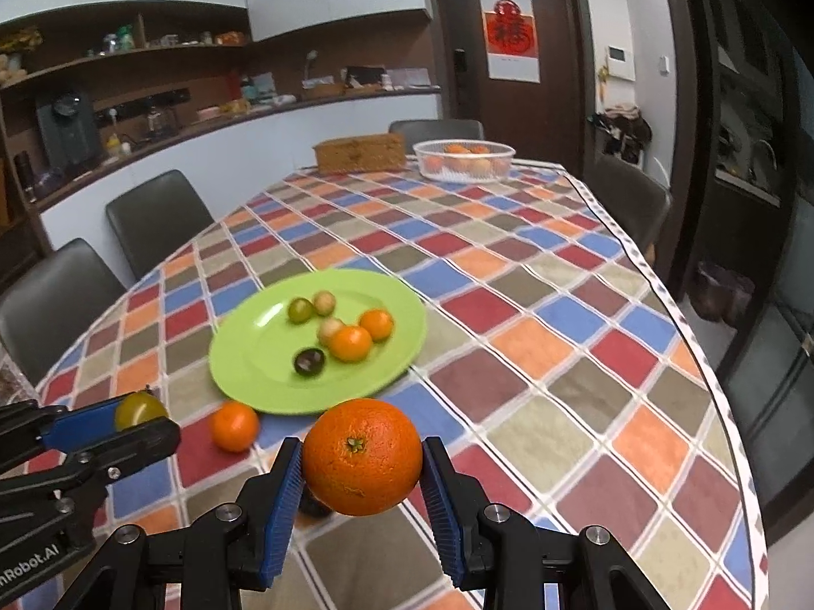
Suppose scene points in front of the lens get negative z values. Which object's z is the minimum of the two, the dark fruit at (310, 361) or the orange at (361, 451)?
the dark fruit
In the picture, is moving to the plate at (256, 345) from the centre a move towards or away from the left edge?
towards
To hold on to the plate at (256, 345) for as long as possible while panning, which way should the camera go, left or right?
left
